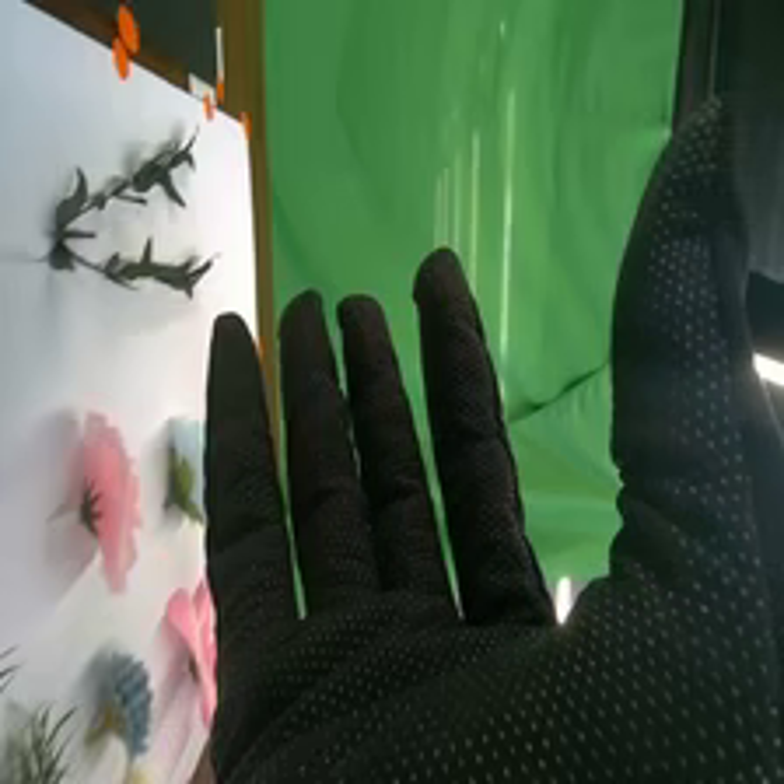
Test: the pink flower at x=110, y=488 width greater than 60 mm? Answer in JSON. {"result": false}
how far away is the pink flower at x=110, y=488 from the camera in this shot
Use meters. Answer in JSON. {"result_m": 0.195}
